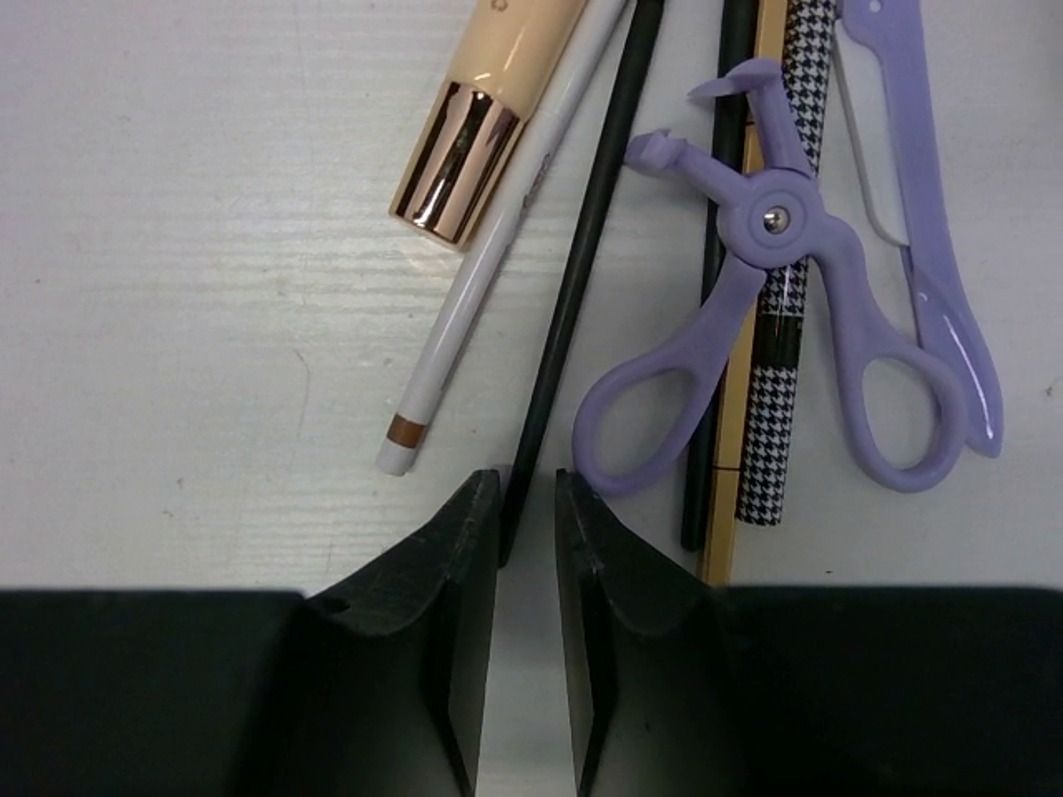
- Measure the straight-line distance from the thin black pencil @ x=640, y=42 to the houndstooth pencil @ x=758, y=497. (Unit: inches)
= 3.9
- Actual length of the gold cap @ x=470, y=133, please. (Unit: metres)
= 0.029
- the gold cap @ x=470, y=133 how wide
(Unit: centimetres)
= 1.7
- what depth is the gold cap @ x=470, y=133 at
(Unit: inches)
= 5.0
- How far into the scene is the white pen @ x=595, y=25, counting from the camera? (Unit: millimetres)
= 135
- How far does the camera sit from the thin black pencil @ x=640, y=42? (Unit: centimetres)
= 13.5
